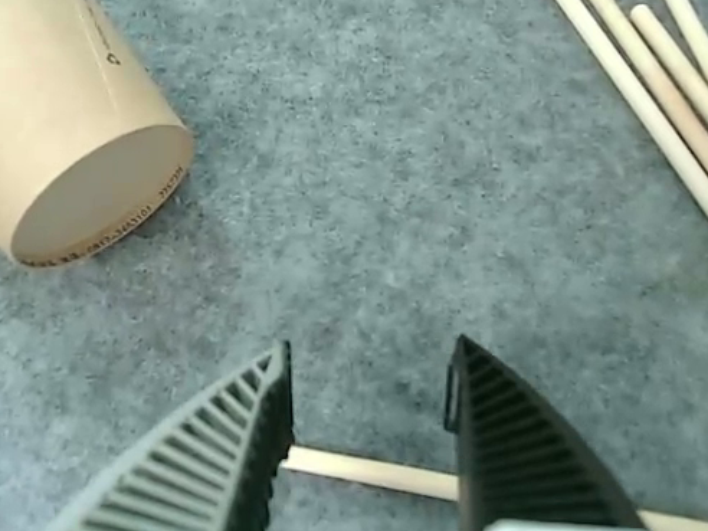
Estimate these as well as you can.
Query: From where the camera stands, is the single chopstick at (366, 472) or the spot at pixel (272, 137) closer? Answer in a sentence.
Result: Of the single chopstick at (366, 472) and the spot at pixel (272, 137), the lower depth value goes to the single chopstick at (366, 472).
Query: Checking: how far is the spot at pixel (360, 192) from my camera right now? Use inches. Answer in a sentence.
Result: The distance between the lens and the spot at pixel (360, 192) is 7.5 inches.
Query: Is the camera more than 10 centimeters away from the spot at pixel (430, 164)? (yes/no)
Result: Yes.
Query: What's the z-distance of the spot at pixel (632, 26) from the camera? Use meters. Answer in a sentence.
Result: The spot at pixel (632, 26) lies at roughly 0.200 meters from the camera.
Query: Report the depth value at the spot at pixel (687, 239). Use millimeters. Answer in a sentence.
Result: The spot at pixel (687, 239) lies at roughly 181 millimeters from the camera.
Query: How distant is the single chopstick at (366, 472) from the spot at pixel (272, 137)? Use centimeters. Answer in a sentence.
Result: Taking depth into account, the spot at pixel (272, 137) and the single chopstick at (366, 472) are 10.0 centimeters apart.
